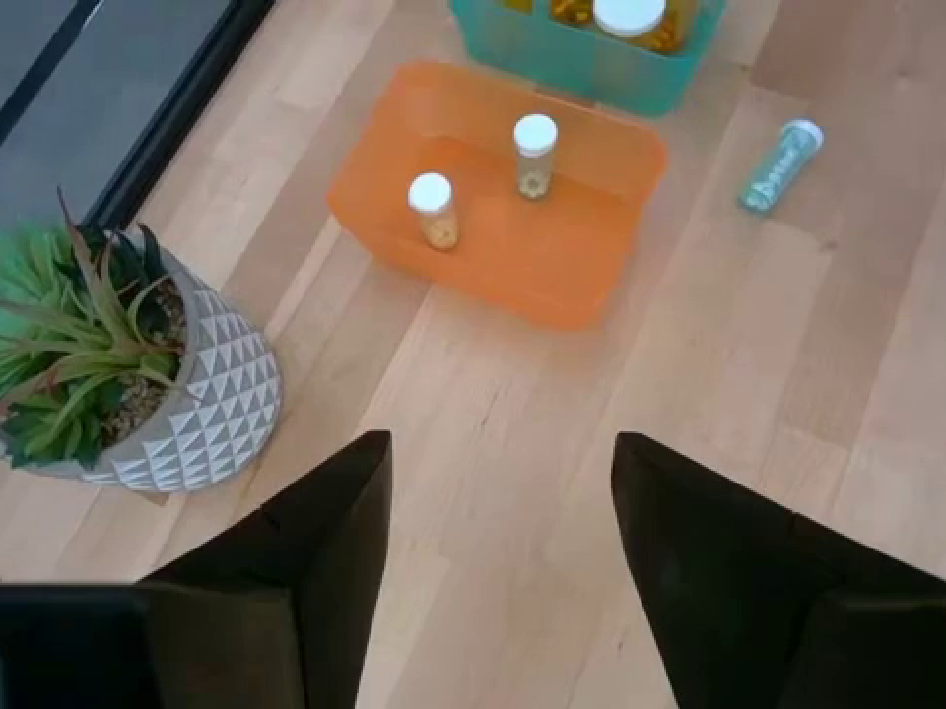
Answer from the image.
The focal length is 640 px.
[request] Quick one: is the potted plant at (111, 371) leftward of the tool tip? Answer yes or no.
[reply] yes
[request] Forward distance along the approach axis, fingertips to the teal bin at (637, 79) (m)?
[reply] 0.376
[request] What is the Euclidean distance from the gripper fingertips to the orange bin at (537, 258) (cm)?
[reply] 34.9
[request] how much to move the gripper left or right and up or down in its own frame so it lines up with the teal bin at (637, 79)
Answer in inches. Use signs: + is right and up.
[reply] (4.8, 3.5)
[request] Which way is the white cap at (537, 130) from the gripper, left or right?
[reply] right
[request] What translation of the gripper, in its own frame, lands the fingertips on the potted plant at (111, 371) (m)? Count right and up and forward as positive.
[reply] (-0.165, -0.050, 0.178)
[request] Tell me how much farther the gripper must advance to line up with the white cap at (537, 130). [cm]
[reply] 32.8
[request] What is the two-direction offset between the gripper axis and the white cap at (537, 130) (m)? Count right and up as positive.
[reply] (0.048, 0.054)
